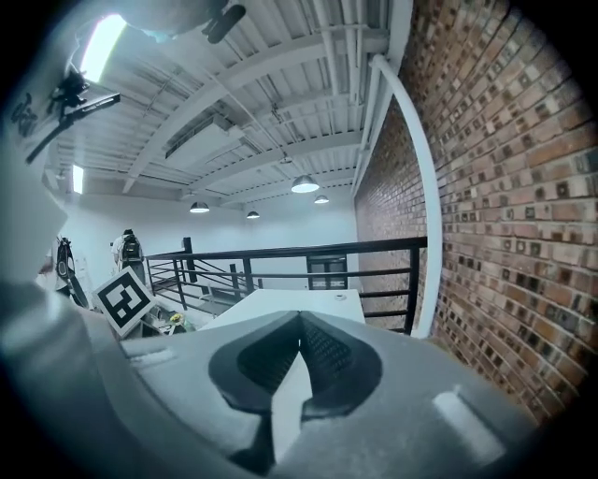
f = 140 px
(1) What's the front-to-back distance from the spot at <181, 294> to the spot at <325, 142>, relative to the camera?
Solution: About 74 cm further away.
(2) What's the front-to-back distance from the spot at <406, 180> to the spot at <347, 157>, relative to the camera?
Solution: About 226 cm further away.
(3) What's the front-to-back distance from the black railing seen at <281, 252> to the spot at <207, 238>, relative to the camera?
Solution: About 360 cm further away.
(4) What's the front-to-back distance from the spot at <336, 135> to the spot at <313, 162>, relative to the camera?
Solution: About 128 cm further away.
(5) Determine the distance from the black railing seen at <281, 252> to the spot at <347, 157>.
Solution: Looks like 358 cm.
